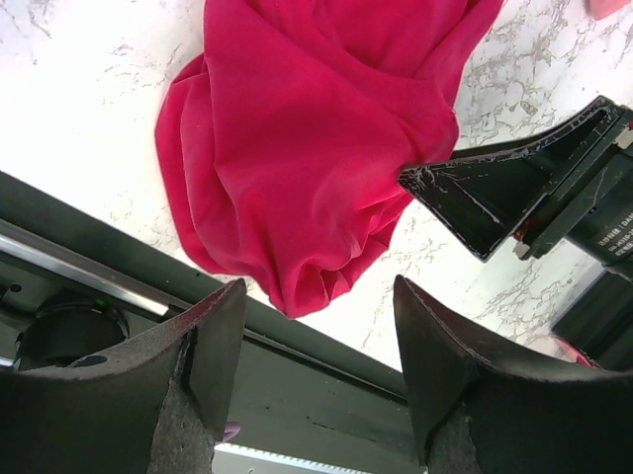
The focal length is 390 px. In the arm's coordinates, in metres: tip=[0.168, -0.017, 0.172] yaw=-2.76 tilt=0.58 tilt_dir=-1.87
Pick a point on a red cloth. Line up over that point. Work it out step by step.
Red cloth: pixel (289, 128)
Spot straight below the gripper: (275, 230)
Gap right in the picture ≈ 0.027 m
Gap up in the picture ≈ 0.040 m
Picture right, in the arm's axes = (cos(yaw), sin(yaw)) = (cos(-2.76), sin(-2.76)) = (-0.928, -0.372)
Picture up, in the arm's axes = (-sin(yaw), cos(yaw)) = (0.372, -0.928)
Move = gap right × picture right + gap up × picture up = 0.027 × (-0.928, -0.372) + 0.040 × (0.372, -0.928) = (-0.010, -0.047) m
Target = tip + move = (0.168, -0.017) + (-0.010, -0.047) = (0.158, -0.064) m
Length of the move = √((-0.010)² + (-0.047)²) = 0.048 m
Lined up before moving (within 0.02 m)? 0.048 ≥ 0.02, so no
